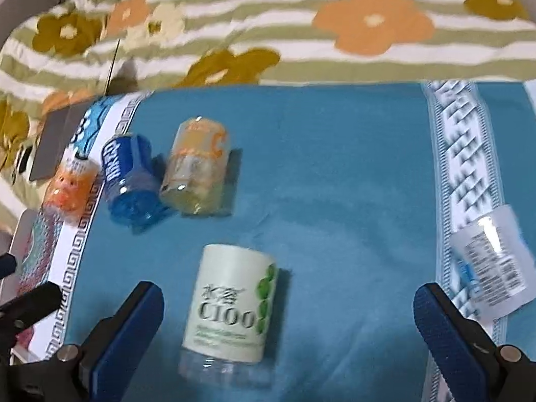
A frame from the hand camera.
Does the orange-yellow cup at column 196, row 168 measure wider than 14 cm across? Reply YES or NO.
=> NO
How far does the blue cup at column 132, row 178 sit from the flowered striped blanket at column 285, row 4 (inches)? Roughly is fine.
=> 28 in
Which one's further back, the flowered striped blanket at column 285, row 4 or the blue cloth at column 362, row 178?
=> the flowered striped blanket
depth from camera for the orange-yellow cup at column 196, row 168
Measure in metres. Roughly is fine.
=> 0.27 m
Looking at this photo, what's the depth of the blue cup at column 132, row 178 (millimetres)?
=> 284 mm
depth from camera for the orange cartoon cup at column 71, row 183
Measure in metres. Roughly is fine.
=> 0.32 m
